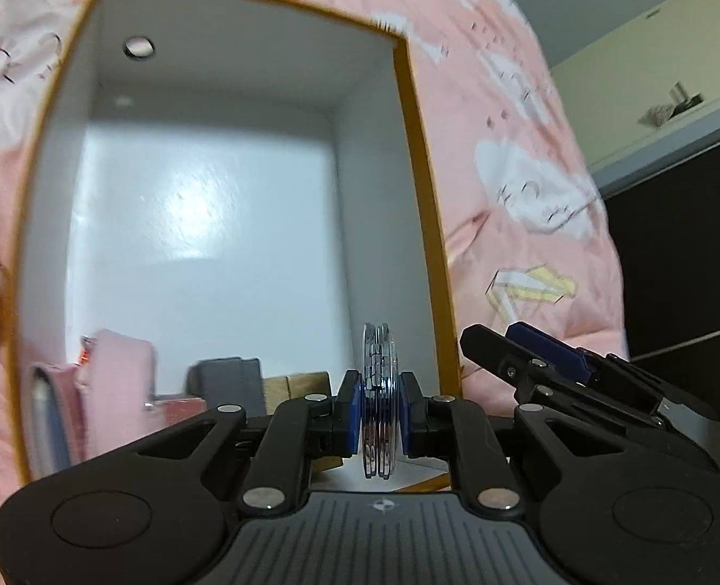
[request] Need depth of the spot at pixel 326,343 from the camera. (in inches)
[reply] 11.7 inches
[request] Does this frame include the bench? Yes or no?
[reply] no
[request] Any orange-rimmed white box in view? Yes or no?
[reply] yes
